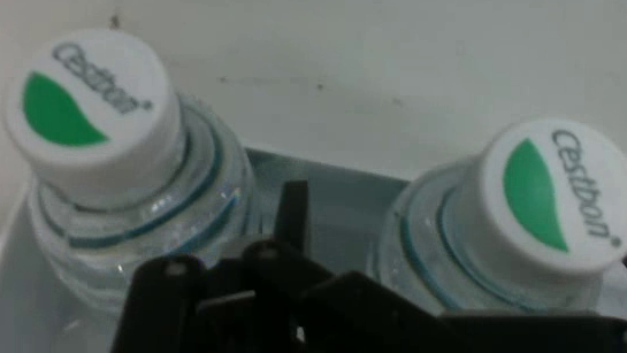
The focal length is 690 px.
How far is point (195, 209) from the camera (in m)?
0.162
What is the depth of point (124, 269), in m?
0.164
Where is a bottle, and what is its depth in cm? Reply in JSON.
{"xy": [144, 177], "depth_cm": 13.9}
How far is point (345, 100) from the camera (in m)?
0.340
